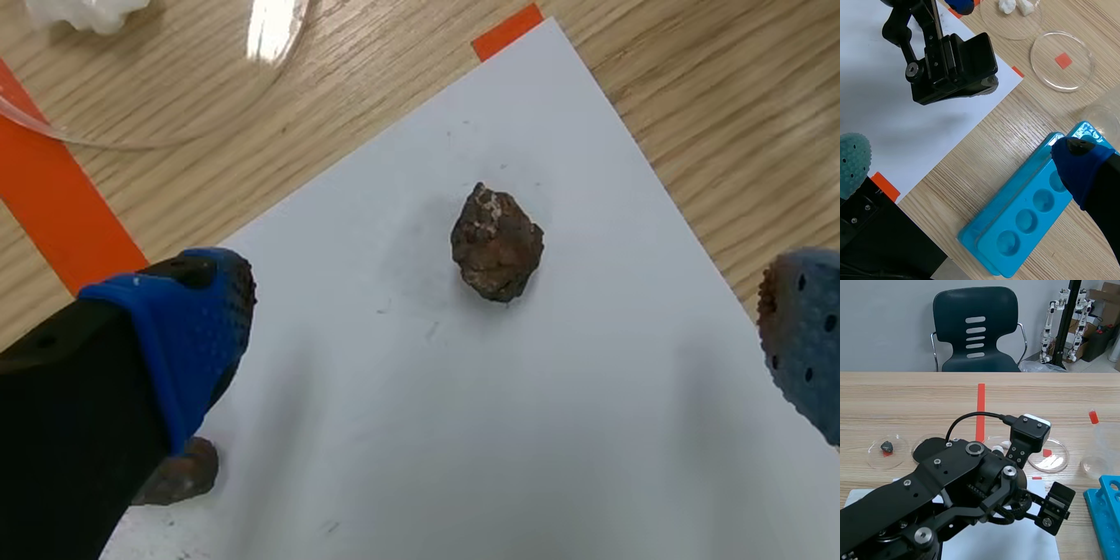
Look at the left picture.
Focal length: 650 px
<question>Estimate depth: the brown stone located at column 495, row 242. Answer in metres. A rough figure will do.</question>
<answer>0.14 metres</answer>
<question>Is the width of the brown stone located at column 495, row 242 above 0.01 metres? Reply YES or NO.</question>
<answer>YES</answer>
